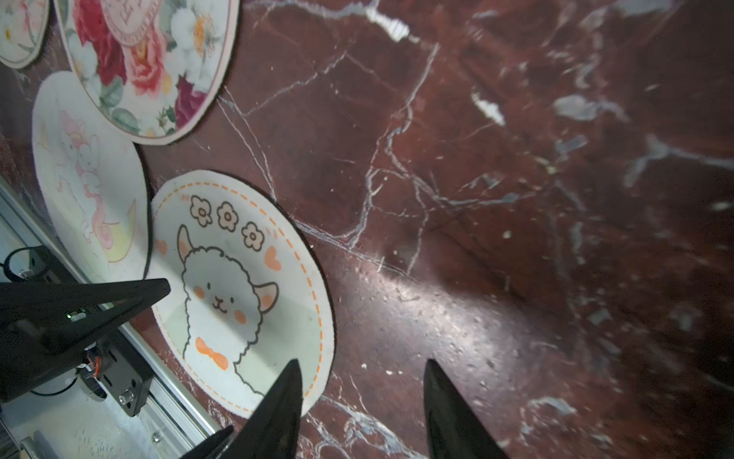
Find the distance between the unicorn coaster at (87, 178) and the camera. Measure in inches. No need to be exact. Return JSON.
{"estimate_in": 9}
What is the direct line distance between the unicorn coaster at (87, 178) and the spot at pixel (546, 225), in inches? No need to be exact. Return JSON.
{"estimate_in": 13}
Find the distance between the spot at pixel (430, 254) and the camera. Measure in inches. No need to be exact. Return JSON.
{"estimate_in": 5}
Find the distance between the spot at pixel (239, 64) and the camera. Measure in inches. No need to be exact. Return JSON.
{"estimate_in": 6}
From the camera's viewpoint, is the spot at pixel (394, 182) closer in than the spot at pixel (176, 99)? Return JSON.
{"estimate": true}
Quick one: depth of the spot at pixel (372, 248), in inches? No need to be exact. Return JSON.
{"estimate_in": 5}
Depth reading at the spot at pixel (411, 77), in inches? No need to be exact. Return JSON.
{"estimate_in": 4}
